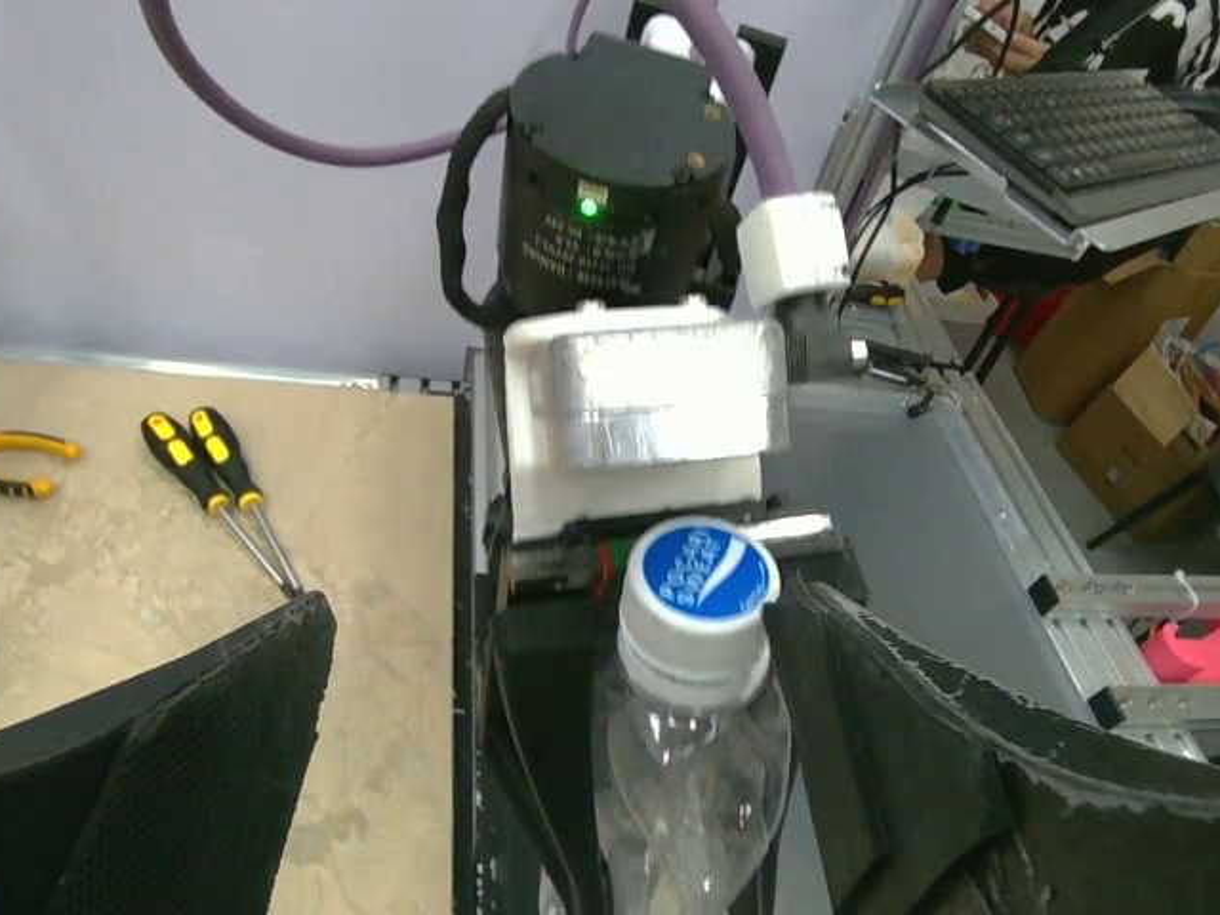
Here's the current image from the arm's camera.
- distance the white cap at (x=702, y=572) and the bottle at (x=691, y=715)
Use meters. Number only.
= 0.03
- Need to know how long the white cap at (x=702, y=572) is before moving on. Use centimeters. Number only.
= 4
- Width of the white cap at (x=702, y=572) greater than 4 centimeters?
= No
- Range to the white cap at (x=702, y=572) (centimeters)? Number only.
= 15
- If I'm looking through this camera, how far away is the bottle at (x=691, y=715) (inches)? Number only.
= 7
